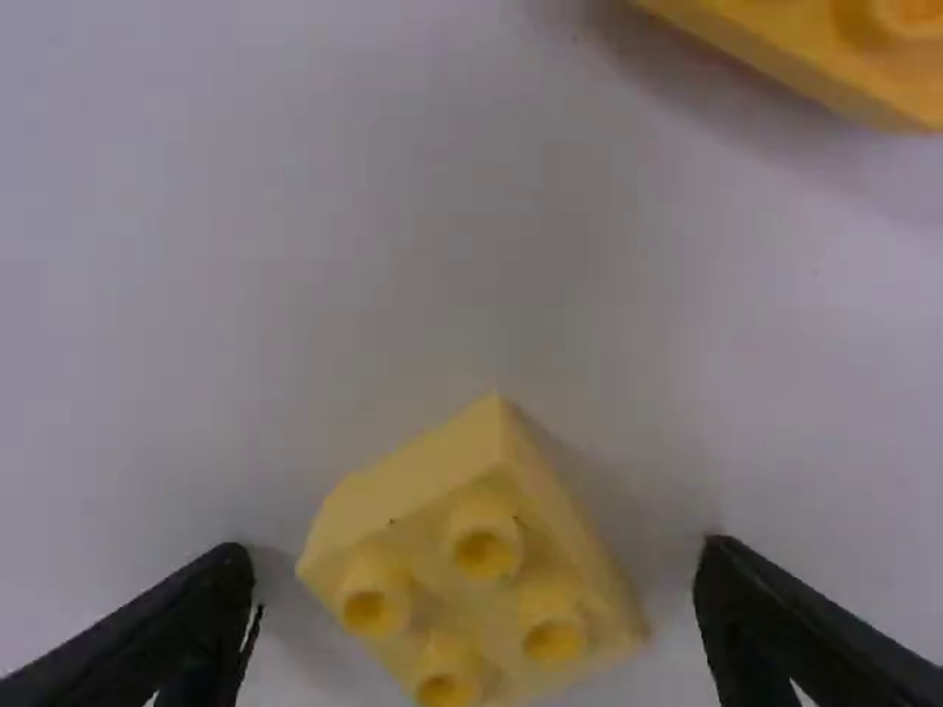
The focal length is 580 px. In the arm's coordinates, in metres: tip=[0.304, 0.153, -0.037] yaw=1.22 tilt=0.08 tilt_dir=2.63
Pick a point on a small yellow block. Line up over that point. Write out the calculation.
Small yellow block: pixel (472, 575)
Spot straight below the gripper: (477, 572)
Error right in the picture ≈ -0.001 m
Error up in the picture ≈ 0.017 m
Picture right, in the arm's axes = (cos(yaw), sin(yaw)) = (cos(1.22), sin(1.22)) = (0.344, 0.939)
Picture up, in the arm's axes = (-sin(yaw), cos(yaw)) = (-0.939, 0.344)
Move = error right × picture right + error up × picture up = -0.001 × (0.344, 0.939) + 0.017 × (-0.939, 0.344) = (-0.016, 0.005) m
New position = tip + move = (0.304, 0.153) + (-0.016, 0.005) = (0.288, 0.158) m
Distance to move = √((-0.016)² + 0.005²) = 0.017 m
Lined up already (within 0.02 m)? 0.017 < 0.02, so yes
